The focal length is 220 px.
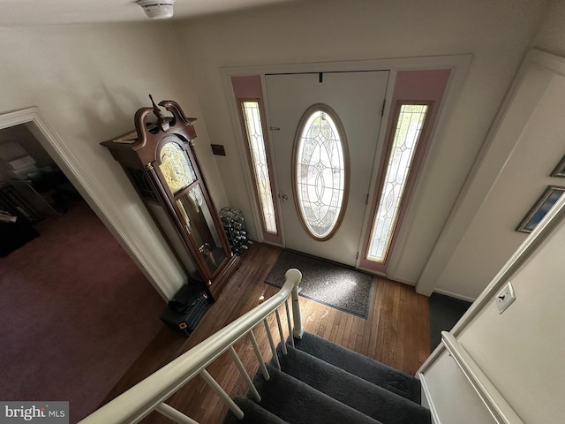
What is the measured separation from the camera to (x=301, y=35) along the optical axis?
1.45m

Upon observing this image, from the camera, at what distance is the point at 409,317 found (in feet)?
6.75

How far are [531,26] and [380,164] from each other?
3.11 ft

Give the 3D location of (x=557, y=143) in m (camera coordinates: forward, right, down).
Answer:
(1.28, 1.60, -0.40)

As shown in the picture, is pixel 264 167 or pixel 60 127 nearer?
pixel 60 127

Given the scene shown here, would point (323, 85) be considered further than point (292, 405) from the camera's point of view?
Yes

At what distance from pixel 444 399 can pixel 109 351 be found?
8.67ft

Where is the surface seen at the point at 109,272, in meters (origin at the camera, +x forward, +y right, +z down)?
(2.76, -2.17, 0.76)

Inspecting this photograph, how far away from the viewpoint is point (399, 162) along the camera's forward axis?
5.50 ft

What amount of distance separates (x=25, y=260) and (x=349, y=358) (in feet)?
14.3

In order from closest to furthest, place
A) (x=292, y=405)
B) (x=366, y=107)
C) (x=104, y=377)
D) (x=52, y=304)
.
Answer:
(x=292, y=405) < (x=366, y=107) < (x=104, y=377) < (x=52, y=304)

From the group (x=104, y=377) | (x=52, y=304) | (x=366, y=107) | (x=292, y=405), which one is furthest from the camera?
(x=52, y=304)

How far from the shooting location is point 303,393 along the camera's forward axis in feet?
3.92

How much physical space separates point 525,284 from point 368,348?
1.39 m

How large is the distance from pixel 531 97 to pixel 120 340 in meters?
3.51

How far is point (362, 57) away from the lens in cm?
140

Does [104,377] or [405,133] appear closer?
[405,133]

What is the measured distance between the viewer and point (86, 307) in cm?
240

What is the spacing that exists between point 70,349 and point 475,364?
10.2 ft

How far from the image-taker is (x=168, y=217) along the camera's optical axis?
1762 mm

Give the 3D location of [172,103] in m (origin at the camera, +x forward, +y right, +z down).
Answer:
(1.50, -0.75, -0.73)

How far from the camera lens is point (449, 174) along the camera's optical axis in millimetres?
1561

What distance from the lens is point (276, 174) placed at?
218 centimetres
